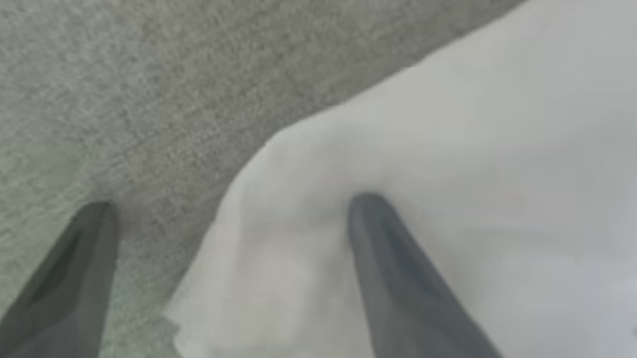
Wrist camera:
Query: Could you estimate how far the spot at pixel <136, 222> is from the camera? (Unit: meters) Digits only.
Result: 0.102
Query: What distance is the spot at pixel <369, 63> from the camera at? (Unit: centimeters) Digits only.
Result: 9.2
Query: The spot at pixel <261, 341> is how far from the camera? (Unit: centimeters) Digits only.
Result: 10.8
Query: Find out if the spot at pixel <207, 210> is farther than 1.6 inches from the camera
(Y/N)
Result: Y
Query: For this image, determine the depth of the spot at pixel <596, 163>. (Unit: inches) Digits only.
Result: 4.0
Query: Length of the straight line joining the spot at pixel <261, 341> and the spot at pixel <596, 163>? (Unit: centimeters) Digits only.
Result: 6.6
